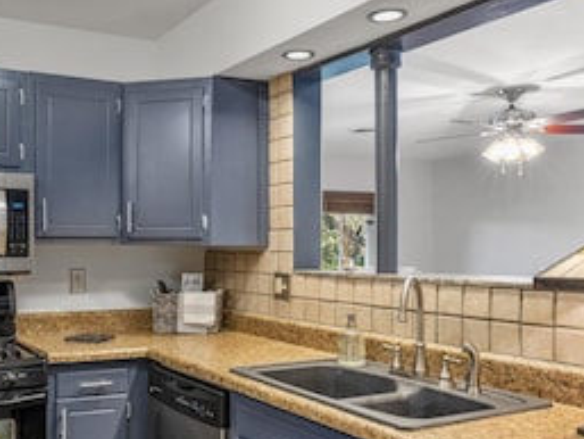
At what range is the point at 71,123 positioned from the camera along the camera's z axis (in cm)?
309

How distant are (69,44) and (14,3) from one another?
429 mm

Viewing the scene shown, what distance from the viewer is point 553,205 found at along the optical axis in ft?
23.8

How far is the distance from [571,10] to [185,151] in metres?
1.84

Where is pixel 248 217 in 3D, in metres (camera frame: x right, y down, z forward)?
(-0.22, -0.01, 3.28)

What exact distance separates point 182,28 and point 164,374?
174cm

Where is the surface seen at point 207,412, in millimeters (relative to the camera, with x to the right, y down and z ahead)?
(-305, 689, 2398)

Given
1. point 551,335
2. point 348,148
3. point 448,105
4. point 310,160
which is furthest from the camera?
point 348,148

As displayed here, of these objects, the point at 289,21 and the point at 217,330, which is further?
the point at 217,330

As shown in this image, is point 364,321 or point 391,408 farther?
point 364,321

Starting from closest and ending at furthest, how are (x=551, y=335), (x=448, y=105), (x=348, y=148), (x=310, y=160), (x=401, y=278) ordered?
(x=551, y=335), (x=401, y=278), (x=310, y=160), (x=448, y=105), (x=348, y=148)

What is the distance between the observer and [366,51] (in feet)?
9.42

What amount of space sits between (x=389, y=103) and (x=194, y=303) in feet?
4.28

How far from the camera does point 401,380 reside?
233 cm

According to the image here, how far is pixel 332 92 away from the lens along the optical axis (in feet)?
15.5

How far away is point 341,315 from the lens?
113 inches

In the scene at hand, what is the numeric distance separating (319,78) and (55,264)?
1575 millimetres

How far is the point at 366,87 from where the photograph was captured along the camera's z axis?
4644 millimetres

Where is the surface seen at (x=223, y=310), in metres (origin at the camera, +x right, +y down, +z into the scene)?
(-0.37, 0.48, 3.54)

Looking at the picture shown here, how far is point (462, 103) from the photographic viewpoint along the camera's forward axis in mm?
5120

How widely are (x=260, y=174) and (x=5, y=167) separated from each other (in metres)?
1.19

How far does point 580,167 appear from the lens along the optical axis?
699 centimetres

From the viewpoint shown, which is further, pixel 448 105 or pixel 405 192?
pixel 405 192
